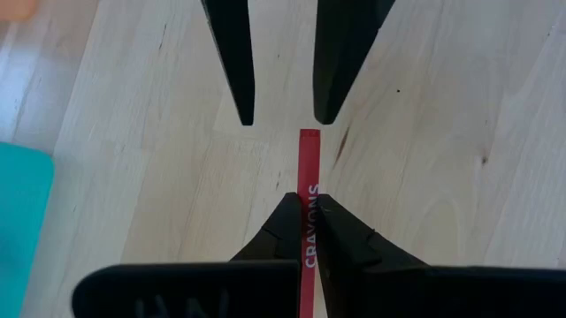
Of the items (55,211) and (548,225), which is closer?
(548,225)

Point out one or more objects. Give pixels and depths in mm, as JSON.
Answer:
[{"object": "thin red crayon", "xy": [309, 191], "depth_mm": 104}]

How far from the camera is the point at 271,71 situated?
21.5 centimetres

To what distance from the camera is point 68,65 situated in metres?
0.25

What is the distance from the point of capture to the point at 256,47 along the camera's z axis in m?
0.22

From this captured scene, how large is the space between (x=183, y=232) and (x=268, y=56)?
14.8 centimetres

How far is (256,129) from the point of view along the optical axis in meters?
0.21

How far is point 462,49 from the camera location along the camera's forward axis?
0.621 ft

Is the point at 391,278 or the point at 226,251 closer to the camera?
the point at 391,278

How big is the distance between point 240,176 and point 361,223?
14.2 centimetres

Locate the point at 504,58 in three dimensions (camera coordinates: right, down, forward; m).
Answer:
(0.142, -0.067, 0.184)

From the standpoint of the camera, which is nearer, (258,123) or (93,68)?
(258,123)

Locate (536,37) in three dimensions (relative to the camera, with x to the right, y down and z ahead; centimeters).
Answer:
(16.0, -8.0, 18.1)

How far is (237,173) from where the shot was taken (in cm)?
21.2

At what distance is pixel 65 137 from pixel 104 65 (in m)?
0.07

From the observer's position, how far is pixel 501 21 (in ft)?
0.61

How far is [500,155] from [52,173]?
0.34m

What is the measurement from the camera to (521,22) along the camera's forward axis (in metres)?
0.18
